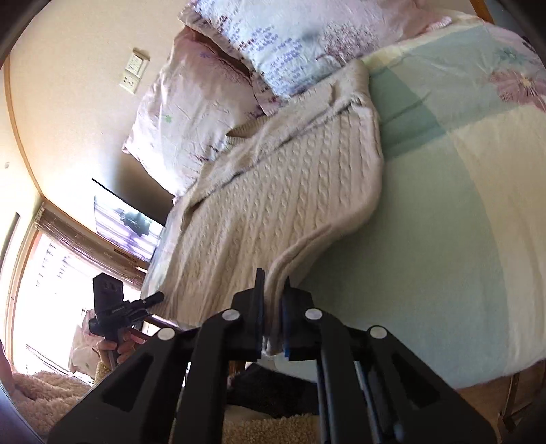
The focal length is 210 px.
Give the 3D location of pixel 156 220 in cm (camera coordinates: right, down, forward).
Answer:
(-68.8, -3.5, 114.0)

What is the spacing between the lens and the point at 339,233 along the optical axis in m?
0.131

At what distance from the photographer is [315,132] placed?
263mm

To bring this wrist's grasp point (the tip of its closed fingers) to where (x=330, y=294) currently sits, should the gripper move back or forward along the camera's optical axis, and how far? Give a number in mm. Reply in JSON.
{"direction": "forward", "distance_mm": 31}

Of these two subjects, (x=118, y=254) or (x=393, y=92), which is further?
(x=118, y=254)

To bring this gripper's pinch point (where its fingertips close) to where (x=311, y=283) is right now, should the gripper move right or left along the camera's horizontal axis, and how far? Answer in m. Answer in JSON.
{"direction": "right", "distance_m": 0.036}

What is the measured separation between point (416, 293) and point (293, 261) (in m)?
0.085

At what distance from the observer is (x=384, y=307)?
0.120 m

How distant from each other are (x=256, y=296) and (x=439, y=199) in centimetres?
14.1

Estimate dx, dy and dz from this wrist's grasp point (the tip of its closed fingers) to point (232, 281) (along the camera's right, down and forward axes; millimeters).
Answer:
(-49, 34, 131)

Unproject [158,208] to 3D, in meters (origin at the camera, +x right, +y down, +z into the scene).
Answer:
(-0.687, -0.107, 1.161)

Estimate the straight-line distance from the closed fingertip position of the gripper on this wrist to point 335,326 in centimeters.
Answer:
6.2

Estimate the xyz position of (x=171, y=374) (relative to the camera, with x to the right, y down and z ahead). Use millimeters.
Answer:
(-35, 53, 55)

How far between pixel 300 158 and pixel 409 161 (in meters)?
0.147

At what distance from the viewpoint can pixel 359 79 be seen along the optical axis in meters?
0.224

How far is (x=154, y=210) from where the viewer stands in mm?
1145

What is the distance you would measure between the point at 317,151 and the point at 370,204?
0.126 meters

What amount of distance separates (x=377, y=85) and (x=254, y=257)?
0.299 m

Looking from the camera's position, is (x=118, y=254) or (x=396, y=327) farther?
(x=118, y=254)

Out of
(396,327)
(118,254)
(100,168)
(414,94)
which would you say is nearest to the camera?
(396,327)

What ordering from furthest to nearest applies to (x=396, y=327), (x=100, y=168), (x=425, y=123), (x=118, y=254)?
(x=118, y=254) → (x=100, y=168) → (x=425, y=123) → (x=396, y=327)

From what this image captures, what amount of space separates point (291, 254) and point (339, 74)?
1.192 feet

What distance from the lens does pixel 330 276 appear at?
168 mm

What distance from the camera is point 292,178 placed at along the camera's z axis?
0.264m

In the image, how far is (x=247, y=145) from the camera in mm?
421

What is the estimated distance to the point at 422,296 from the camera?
0.102 m

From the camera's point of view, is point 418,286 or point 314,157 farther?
point 314,157
